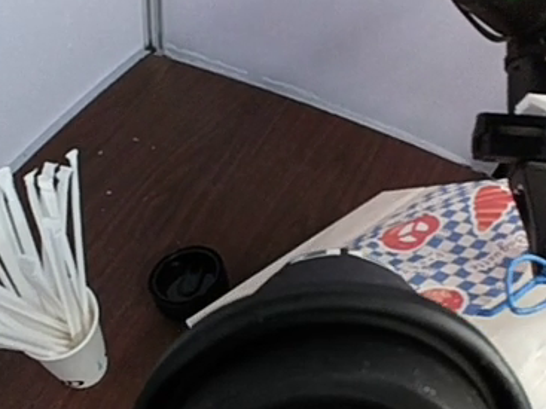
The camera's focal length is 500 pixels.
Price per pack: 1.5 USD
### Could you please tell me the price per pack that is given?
The price per pack is 1.5 USD.

### dist the spot at (296, 195) to the loose black lid near (189, 281)?
It's about 21.8 cm.

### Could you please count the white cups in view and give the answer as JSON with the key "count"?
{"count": 1}

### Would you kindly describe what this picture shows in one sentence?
A dark wooden surface holds a white cup full of white straws, a small round black object and printed paper packaging, with a large rounded black object in the foreground.

### How far does the spot at (393, 31) lie from the point of view of this shot?
It's about 74.8 cm away.

### Give me the depth of the loose black lid near (189, 281).
I'd say 56.8 cm.

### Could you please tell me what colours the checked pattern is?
Blue and white

